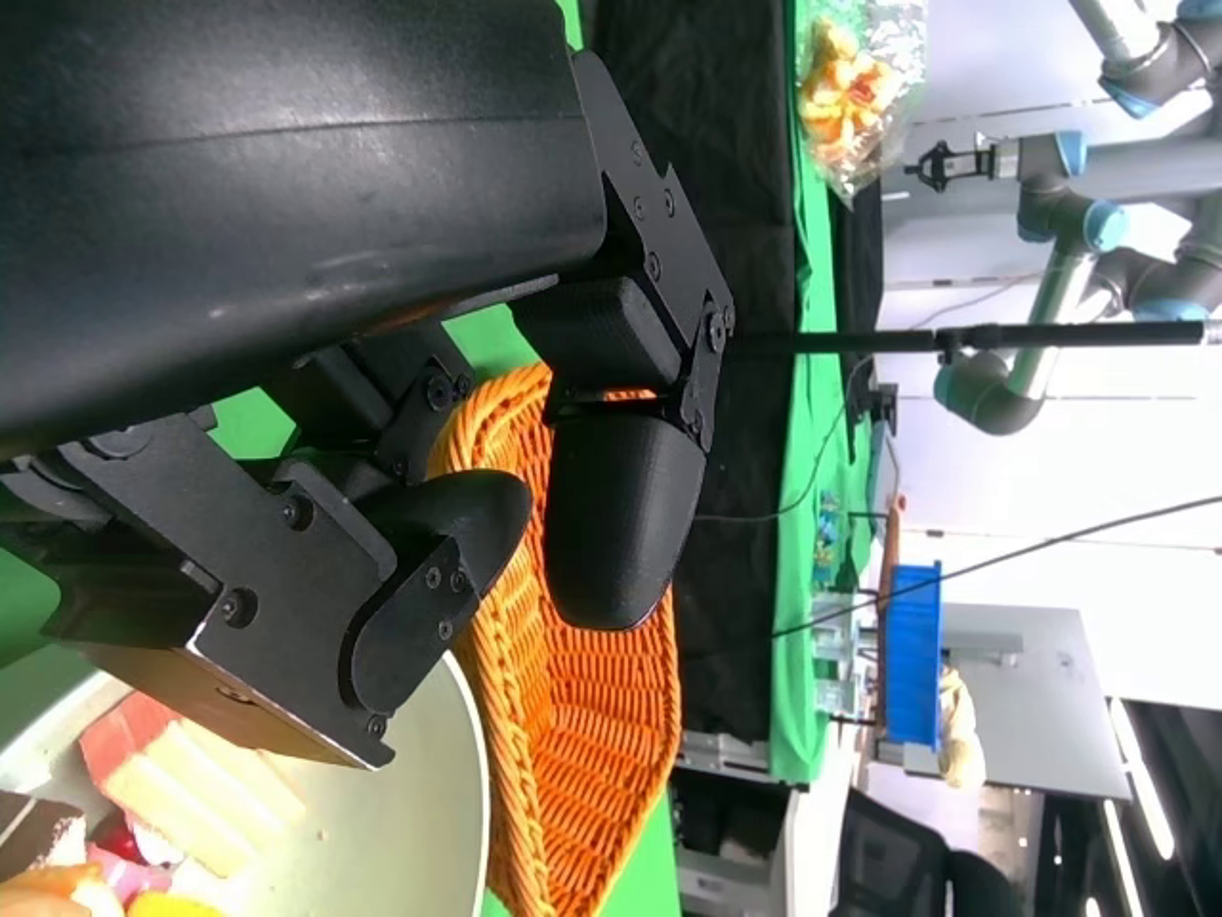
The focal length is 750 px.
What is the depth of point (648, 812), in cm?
46.8
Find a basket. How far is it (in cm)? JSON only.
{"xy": [579, 705], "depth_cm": 51.1}
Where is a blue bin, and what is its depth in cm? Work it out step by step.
Location: (913, 612)
Edges: (912, 566), (912, 742)
Size in the image = 742 - 566 = 176 px
Real size ≈ 26.0 cm
Depth = focal length · real size / size in the image = 750 · 26.0 / 176 = 110.8 cm
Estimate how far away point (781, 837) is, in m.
1.199
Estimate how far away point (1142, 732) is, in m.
4.483
